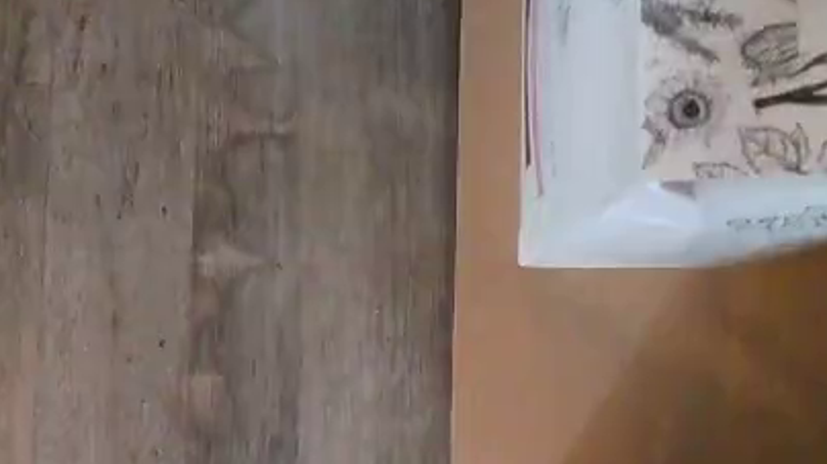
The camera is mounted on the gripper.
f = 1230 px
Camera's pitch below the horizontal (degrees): 84 deg
